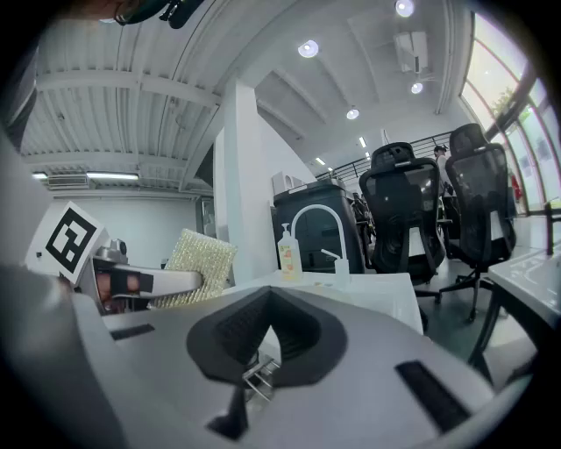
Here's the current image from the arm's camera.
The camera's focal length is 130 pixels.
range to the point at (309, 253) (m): 0.8
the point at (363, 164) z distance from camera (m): 4.6
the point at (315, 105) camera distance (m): 3.8
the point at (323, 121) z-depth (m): 4.6
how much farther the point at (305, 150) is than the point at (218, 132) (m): 3.9
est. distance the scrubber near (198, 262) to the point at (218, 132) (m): 2.2
